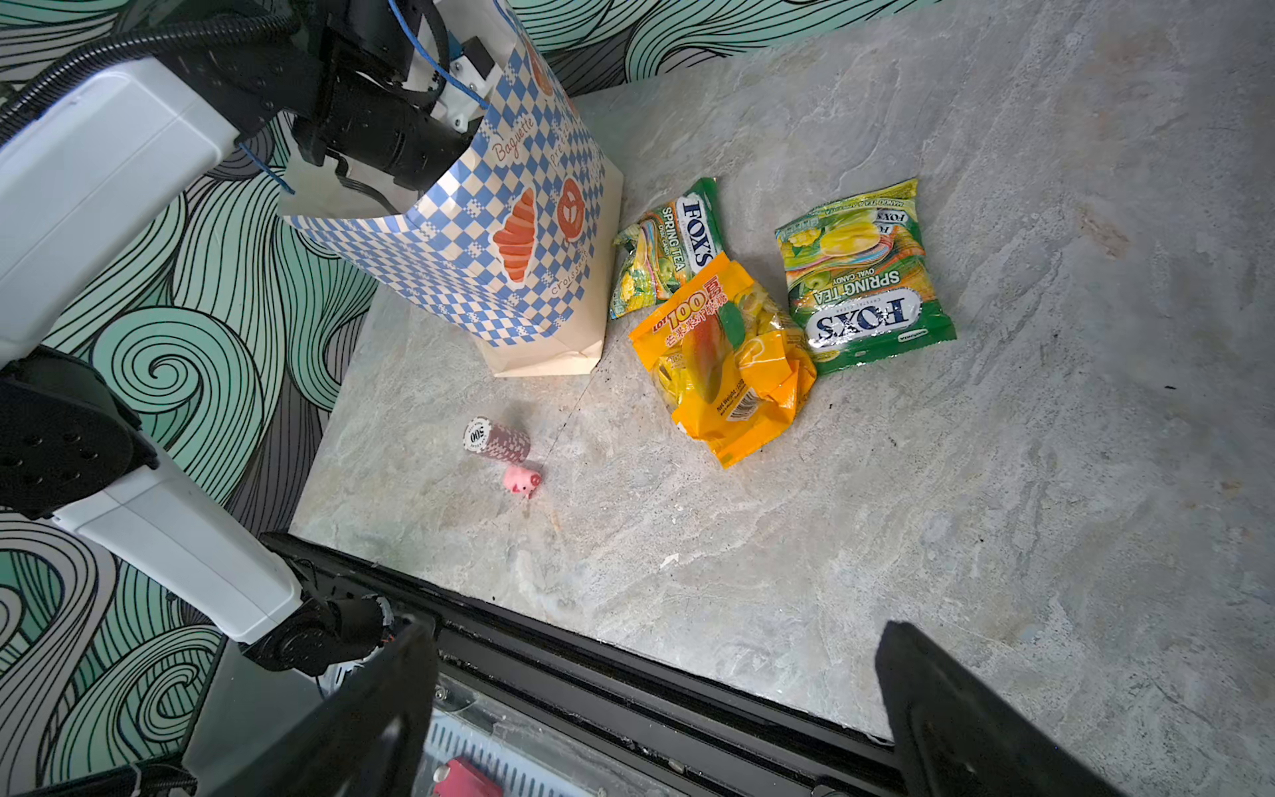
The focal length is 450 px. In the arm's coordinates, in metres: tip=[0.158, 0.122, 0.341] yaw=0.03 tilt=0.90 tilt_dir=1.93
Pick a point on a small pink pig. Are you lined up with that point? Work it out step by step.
Small pink pig: pixel (524, 479)
Spot straight below the gripper: (800, 594)
Gap right in the image ≈ -0.283 m
Gap up in the image ≈ 0.112 m
Image right, in the arm's axes = (cos(yaw), sin(yaw)) = (cos(0.03), sin(0.03)) = (1.000, 0.030)
Image up, in the arm's axes = (-sin(yaw), cos(yaw)) = (-0.030, 1.000)
Move = gap right * image right + gap up * image up = -0.283 * (1.000, 0.030) + 0.112 * (-0.030, 1.000) = (-0.286, 0.104) m
Target = tip + move = (0.158, 0.122) + (-0.286, 0.104) = (-0.128, 0.226) m
Distance to move = sqrt((-0.286)^2 + 0.104^2) = 0.304 m
Lined up (within 0.02 m)? 0.304 >= 0.02, so no
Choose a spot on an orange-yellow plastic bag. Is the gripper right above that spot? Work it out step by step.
Orange-yellow plastic bag: pixel (719, 344)
Spot straight below the gripper: (800, 594)
Gap right in the image ≈ -0.039 m
Gap up in the image ≈ 0.199 m
Image right, in the arm's axes = (cos(yaw), sin(yaw)) = (cos(0.03), sin(0.03)) = (1.000, 0.030)
Image up, in the arm's axes = (-sin(yaw), cos(yaw)) = (-0.030, 1.000)
Move = gap right * image right + gap up * image up = -0.039 * (1.000, 0.030) + 0.199 * (-0.030, 1.000) = (-0.045, 0.198) m
Target = tip + move = (0.158, 0.122) + (-0.045, 0.198) = (0.113, 0.320) m
Distance to move = sqrt((-0.045)^2 + 0.198^2) = 0.203 m
Lined up (within 0.02 m)? 0.203 >= 0.02, so no
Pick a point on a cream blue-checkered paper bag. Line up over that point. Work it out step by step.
Cream blue-checkered paper bag: pixel (498, 253)
Spot straight below the gripper: (800, 594)
Gap right in the image ≈ -0.194 m
Gap up in the image ≈ 0.251 m
Image right, in the arm's axes = (cos(yaw), sin(yaw)) = (cos(0.03), sin(0.03)) = (1.000, 0.030)
Image up, in the arm's axes = (-sin(yaw), cos(yaw)) = (-0.030, 1.000)
Move = gap right * image right + gap up * image up = -0.194 * (1.000, 0.030) + 0.251 * (-0.030, 1.000) = (-0.202, 0.245) m
Target = tip + move = (0.158, 0.122) + (-0.202, 0.245) = (-0.044, 0.367) m
Distance to move = sqrt((-0.202)^2 + 0.245^2) = 0.318 m
Lined up before moving (within 0.02 m)? 0.318 >= 0.02, so no
